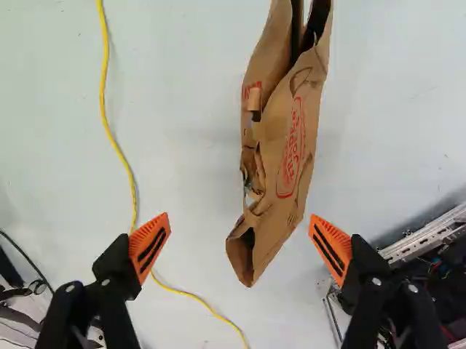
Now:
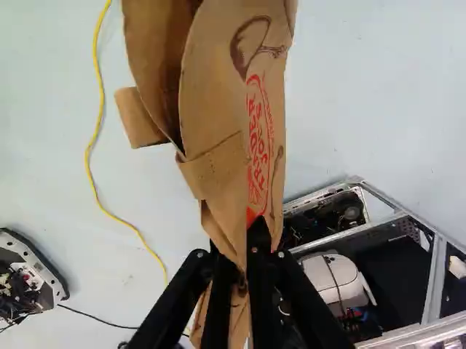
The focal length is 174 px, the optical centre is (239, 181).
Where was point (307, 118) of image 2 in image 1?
[401, 126]
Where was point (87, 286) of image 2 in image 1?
out of view
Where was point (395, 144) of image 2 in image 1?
out of view
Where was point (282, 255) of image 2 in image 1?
on the gripper
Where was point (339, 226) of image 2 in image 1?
out of view
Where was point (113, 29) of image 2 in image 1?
[120, 97]
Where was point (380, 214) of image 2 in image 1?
out of view
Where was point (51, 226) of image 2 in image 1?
hidden
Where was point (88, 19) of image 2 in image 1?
[89, 96]
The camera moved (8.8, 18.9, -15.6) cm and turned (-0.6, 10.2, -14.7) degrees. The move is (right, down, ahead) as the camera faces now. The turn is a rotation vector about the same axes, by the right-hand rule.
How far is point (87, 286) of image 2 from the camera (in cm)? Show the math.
In image 1: out of view, so can't triangulate
Depth: about 104.2 cm
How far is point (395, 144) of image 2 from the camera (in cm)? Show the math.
In image 1: out of view, so can't triangulate
Depth: about 65.4 cm
